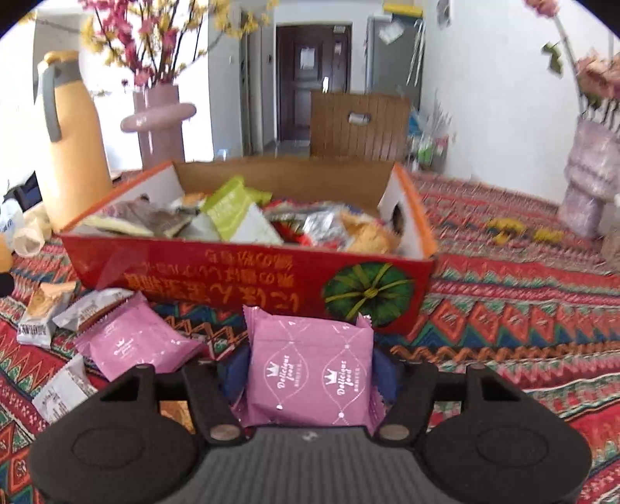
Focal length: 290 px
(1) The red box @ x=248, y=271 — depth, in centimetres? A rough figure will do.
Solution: 19
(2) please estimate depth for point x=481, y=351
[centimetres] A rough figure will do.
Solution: 19
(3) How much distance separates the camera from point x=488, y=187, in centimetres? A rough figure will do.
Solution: 54
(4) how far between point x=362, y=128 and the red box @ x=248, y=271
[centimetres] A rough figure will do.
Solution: 104
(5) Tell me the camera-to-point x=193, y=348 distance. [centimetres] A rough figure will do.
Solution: 17
